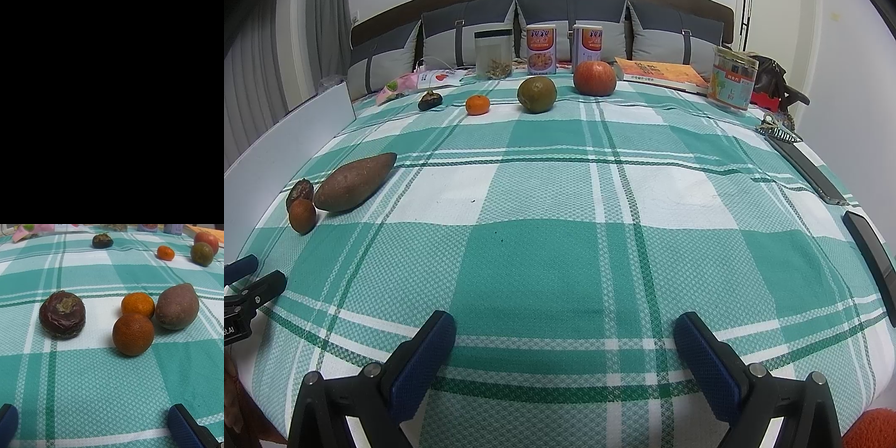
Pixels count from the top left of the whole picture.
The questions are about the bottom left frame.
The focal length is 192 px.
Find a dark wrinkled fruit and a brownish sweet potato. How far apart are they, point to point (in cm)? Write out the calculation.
Dark wrinkled fruit: at (62, 317), depth ≈ 15.0 cm
Brownish sweet potato: at (176, 306), depth ≈ 14.0 cm
Difference in the image plane ≈ 9.2 cm
Depth difference = 15.0 − 14.0 = 1.0 cm
Distance = √(difference in the image plane² + depth difference²) = √(9.2² + 1.0²) = 9.3 cm
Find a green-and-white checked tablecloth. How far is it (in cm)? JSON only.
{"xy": [94, 384], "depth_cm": 12.8}
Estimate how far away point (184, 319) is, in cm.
14.2
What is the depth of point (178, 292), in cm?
14.9
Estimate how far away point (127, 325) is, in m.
0.13
